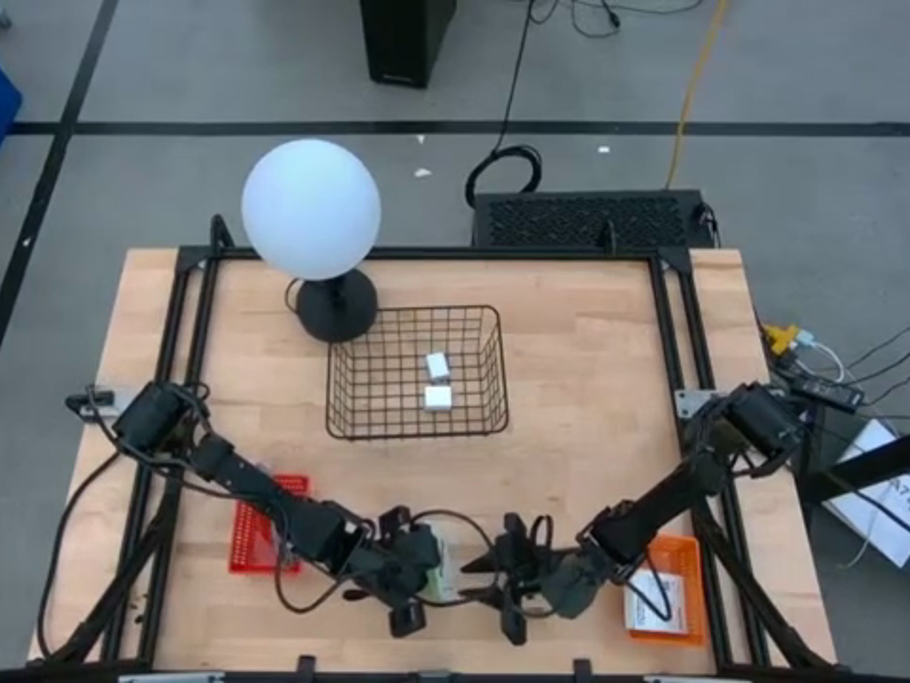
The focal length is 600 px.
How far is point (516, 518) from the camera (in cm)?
89.2
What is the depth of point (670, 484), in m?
0.702
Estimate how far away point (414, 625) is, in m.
0.809
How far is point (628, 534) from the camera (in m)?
0.767
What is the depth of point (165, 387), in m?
0.697
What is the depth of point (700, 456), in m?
0.667
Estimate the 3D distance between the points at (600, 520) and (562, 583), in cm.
11.2
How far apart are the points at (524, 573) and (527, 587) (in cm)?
6.3
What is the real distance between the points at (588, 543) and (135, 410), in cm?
57.6
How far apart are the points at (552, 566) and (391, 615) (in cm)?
23.3
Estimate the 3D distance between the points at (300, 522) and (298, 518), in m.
0.006
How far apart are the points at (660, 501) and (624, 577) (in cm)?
11.9
